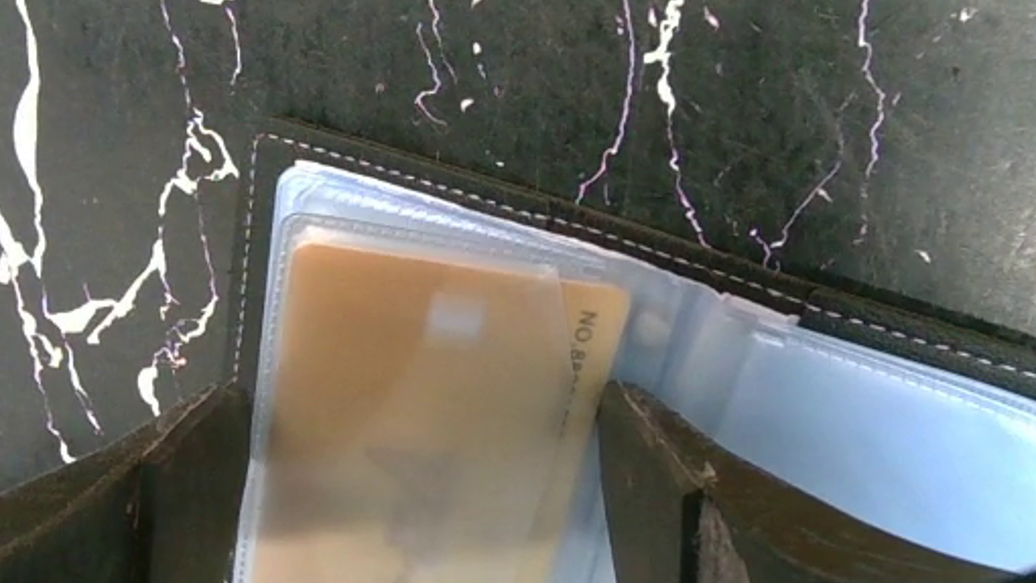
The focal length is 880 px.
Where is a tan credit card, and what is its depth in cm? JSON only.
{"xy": [441, 350], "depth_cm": 14.4}
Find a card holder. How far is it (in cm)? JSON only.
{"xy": [986, 449], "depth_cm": 12.6}
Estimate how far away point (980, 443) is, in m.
0.13
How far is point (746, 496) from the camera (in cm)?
9.1
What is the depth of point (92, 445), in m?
0.21
